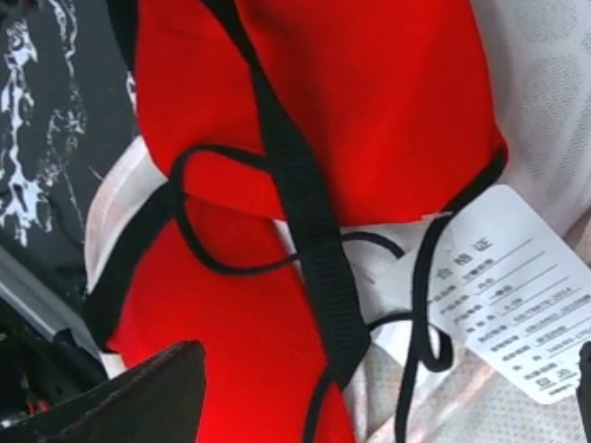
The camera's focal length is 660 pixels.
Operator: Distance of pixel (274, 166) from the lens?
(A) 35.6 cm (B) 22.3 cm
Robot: (B) 22.3 cm
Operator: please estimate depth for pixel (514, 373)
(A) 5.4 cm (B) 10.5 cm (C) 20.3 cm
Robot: (C) 20.3 cm
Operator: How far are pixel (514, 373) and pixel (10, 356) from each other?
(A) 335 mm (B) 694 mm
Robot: (A) 335 mm
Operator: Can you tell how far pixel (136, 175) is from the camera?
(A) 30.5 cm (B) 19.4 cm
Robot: (A) 30.5 cm
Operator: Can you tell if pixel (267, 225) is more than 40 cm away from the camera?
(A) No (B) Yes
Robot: (A) No
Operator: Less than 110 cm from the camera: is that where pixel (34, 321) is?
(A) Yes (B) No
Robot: (A) Yes
